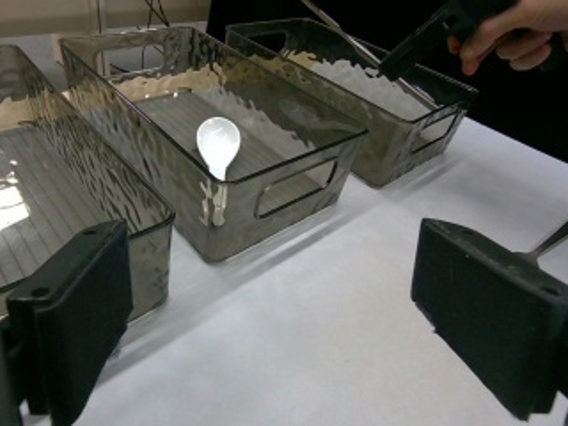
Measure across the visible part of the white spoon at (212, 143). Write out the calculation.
Actual size: about 4.3 cm
Opposite edges: (196, 136), (236, 155)
Size in the image = sqrt((236 - 196)^2 + (155 - 136)^2) = 44 px
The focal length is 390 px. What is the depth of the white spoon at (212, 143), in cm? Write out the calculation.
Distance = focal length * actual size / size in the image = 390 * 4.3 / 44 = 38.1 cm
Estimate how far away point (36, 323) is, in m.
0.062
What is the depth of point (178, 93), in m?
0.475
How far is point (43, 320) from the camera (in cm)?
6.2
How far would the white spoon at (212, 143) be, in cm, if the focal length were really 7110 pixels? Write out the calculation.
Distance = focal length * actual size / size in the image = 7110 * 4.3 / 44 = 694.8 cm
